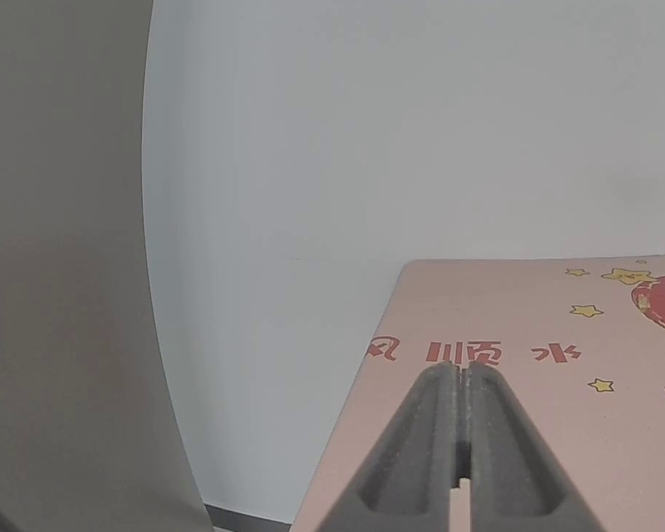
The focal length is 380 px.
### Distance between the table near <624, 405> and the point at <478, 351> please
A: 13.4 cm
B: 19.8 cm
A: 13.4 cm

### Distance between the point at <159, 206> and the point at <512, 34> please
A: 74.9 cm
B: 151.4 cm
A: 74.9 cm

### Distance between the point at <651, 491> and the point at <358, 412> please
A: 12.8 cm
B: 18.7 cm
B: 18.7 cm

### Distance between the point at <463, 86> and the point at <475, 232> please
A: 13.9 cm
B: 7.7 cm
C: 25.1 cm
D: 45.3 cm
C: 25.1 cm

